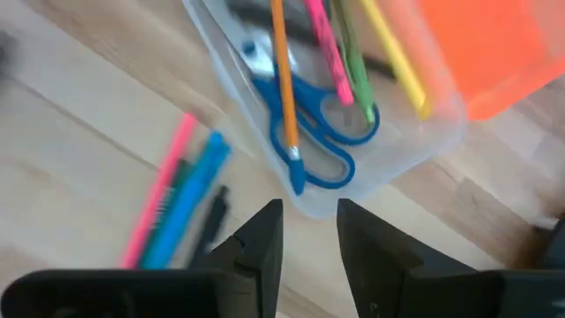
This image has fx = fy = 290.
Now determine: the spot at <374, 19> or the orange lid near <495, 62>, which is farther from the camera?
the orange lid near <495, 62>

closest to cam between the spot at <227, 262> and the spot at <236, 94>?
the spot at <227, 262>

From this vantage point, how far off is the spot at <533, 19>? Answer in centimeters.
~24.1 centimetres

